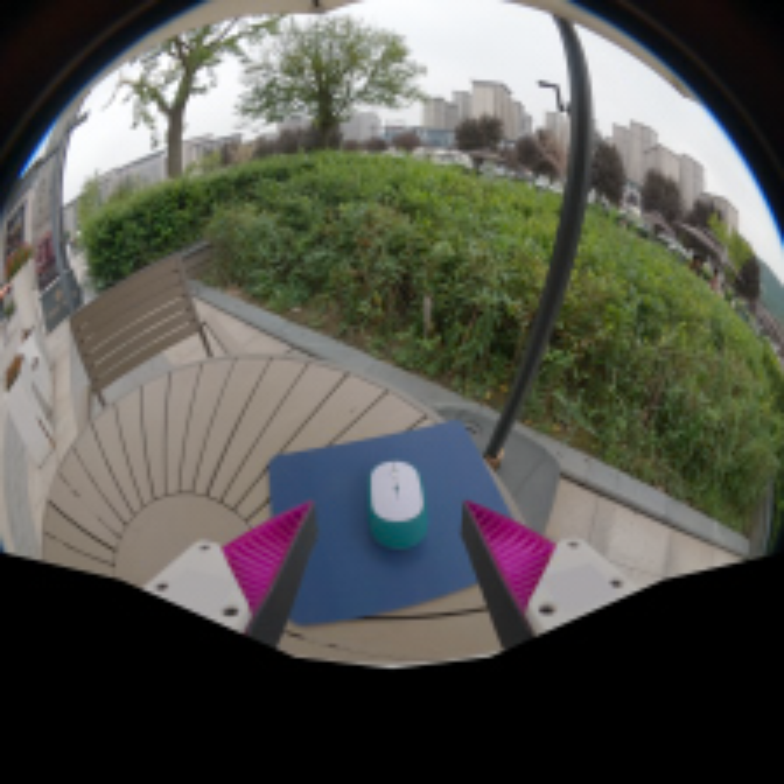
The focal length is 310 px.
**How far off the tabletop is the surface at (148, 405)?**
Approximately 0 mm

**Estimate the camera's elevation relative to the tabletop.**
Approximately 311 mm

